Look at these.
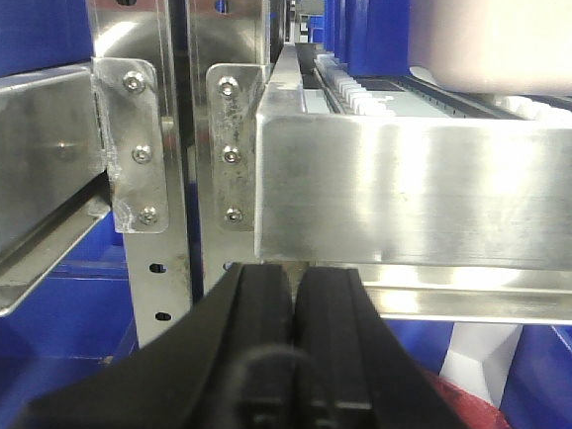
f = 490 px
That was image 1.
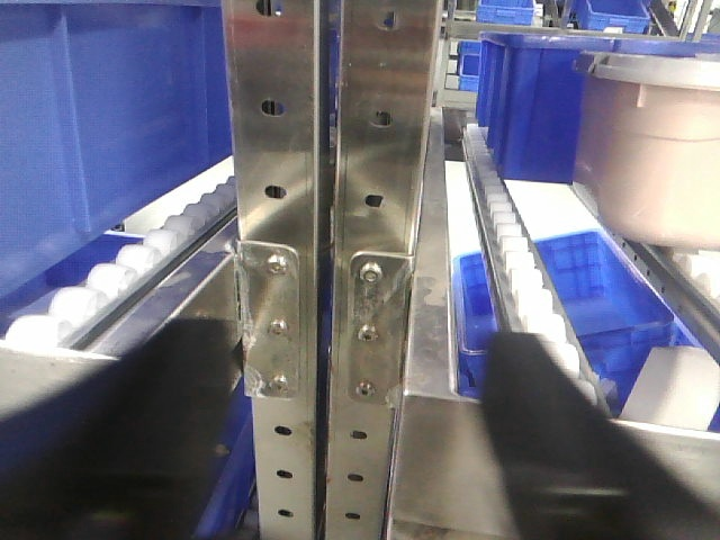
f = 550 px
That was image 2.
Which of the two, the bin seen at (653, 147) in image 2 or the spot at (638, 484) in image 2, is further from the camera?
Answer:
bin seen at (653, 147) in image 2
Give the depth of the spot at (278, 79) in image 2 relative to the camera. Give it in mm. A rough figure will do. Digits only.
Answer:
272
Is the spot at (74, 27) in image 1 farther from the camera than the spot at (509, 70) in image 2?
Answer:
no
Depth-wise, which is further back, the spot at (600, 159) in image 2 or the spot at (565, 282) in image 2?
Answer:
spot at (565, 282) in image 2
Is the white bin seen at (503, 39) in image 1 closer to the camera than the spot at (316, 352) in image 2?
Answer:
no
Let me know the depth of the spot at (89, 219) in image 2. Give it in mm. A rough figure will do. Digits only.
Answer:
383
